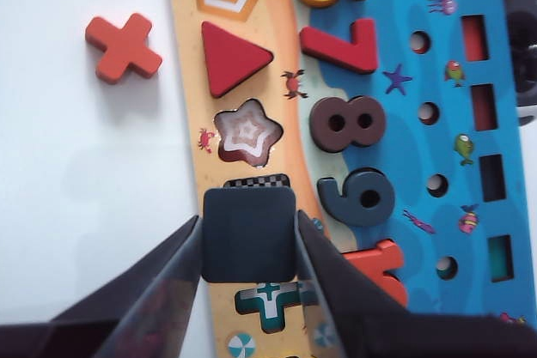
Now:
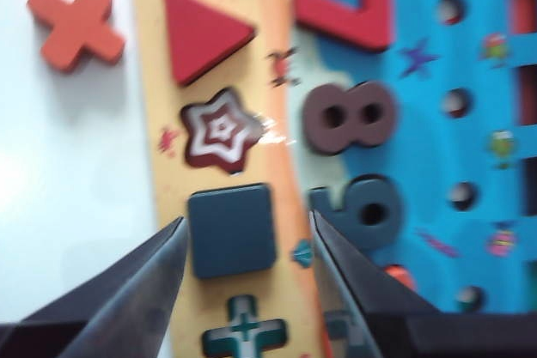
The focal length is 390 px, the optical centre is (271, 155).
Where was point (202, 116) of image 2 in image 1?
[231, 120]
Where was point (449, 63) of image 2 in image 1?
[420, 82]
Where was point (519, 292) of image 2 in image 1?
[483, 261]
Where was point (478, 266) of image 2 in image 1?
[450, 241]
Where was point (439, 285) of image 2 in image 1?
[421, 257]
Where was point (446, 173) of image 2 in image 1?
[422, 168]
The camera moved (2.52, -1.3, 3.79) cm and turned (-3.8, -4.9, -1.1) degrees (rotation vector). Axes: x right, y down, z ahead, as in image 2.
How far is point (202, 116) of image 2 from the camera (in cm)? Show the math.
In image 1: (231, 120)
Lens distortion: small
Corrected for the turn = (231, 120) rotated by (3.8, 4.9, 1.1) degrees = (265, 94)
Shift in x = 265 − 202 = 63 px
Pixels from centre = 265 − 271 = -6 px
Depth = (focal length × move right − pixels from centre × move ahead) ÷ shift = (390 × 2.52 − (-6) × 3.79) ÷ 63 = (982.8 − (-22.74)) ÷ 63 = 1005.54 ÷ 63 = 16.0 cm
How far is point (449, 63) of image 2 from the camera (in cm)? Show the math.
In image 1: (420, 82)
Lens distortion: small
Corrected for the turn = (420, 82) rotated by (3.8, 4.9, 1.1) degrees = (464, 55)
Shift in x = 464 − 449 = 15 px
Pixels from centre = 464 − 271 = 193 px
Depth = (focal length × move right − pixels from centre × move ahead) ÷ shift = (390 × 2.52 − 193 × 3.79) ÷ 15 = (982.8 − 731.47) ÷ 15 = 251.33 ÷ 15 = 16.8 cm
